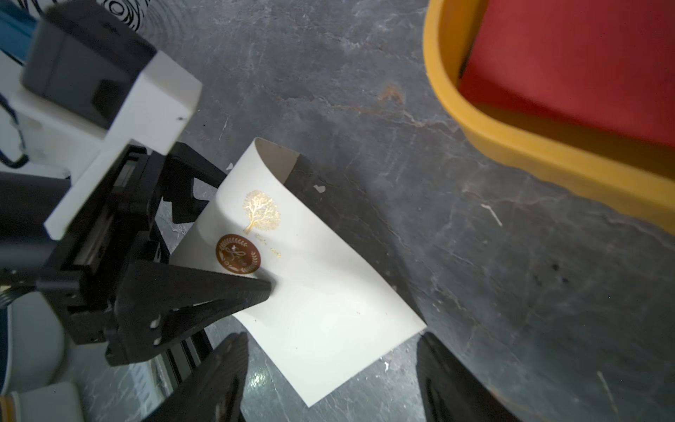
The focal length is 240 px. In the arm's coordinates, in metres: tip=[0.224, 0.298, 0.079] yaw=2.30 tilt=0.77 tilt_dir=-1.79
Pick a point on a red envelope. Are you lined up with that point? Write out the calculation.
Red envelope: pixel (585, 65)
Where the gripper would land if lowered vertically: (379, 310)
Offset right in the image ≈ 0.096 m
Offset up in the image ≈ 0.106 m
Image right, in the arm's axes = (cos(yaw), sin(yaw)) = (cos(2.30), sin(2.30)) = (-0.666, 0.746)
Image up, in the arm's axes = (-sin(yaw), cos(yaw)) = (-0.746, -0.666)
Move = offset right * image right + offset up * image up = 0.096 * (-0.666, 0.746) + 0.106 * (-0.746, -0.666) = (-0.143, 0.001) m
New position = tip + move = (0.224, 0.298) + (-0.143, 0.001) = (0.081, 0.299) m
Length of the move = sqrt((-0.143)^2 + 0.001^2) = 0.143 m
Lined up (within 0.02 m)? 0.143 >= 0.02, so no
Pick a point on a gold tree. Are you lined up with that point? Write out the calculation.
Gold tree: pixel (261, 209)
Where the gripper would land if lowered vertically: (379, 310)
Offset right in the image ≈ -0.059 m
Offset up in the image ≈ 0.057 m
Image right, in the arm's axes = (cos(yaw), sin(yaw)) = (cos(2.30), sin(2.30)) = (-0.666, 0.746)
Image up, in the arm's axes = (-sin(yaw), cos(yaw)) = (-0.746, -0.666)
Move = offset right * image right + offset up * image up = -0.059 * (-0.666, 0.746) + 0.057 * (-0.746, -0.666) = (-0.003, -0.082) m
New position = tip + move = (0.224, 0.298) + (-0.003, -0.082) = (0.221, 0.216) m
Length of the move = sqrt((-0.003)^2 + (-0.082)^2) = 0.082 m
Lined up (within 0.02 m)? 0.082 >= 0.02, so no
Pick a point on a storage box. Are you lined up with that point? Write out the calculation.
Storage box: pixel (529, 153)
Where the gripper would land if lowered vertically: (379, 310)
Offset right in the image ≈ 0.069 m
Offset up in the image ≈ 0.065 m
Image right, in the arm's axes = (cos(yaw), sin(yaw)) = (cos(2.30), sin(2.30)) = (-0.666, 0.746)
Image up, in the arm's axes = (-sin(yaw), cos(yaw)) = (-0.746, -0.666)
Move = offset right * image right + offset up * image up = 0.069 * (-0.666, 0.746) + 0.065 * (-0.746, -0.666) = (-0.094, 0.008) m
New position = tip + move = (0.224, 0.298) + (-0.094, 0.008) = (0.130, 0.306) m
Length of the move = sqrt((-0.094)^2 + 0.008^2) = 0.094 m
Lined up (within 0.02 m)? 0.094 >= 0.02, so no
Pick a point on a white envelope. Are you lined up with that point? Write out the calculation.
White envelope: pixel (329, 310)
Where the gripper would land if lowered vertically: (379, 310)
Offset right in the image ≈ -0.032 m
Offset up in the image ≈ -0.002 m
Image right, in the arm's axes = (cos(yaw), sin(yaw)) = (cos(2.30), sin(2.30)) = (-0.666, 0.746)
Image up, in the arm's axes = (-sin(yaw), cos(yaw)) = (-0.746, -0.666)
Move = offset right * image right + offset up * image up = -0.032 * (-0.666, 0.746) + (-0.002) * (-0.746, -0.666) = (0.023, -0.023) m
New position = tip + move = (0.224, 0.298) + (0.023, -0.023) = (0.247, 0.275) m
Length of the move = sqrt(0.023^2 + (-0.023)^2) = 0.033 m
Lined up (within 0.02 m)? 0.033 >= 0.02, so no
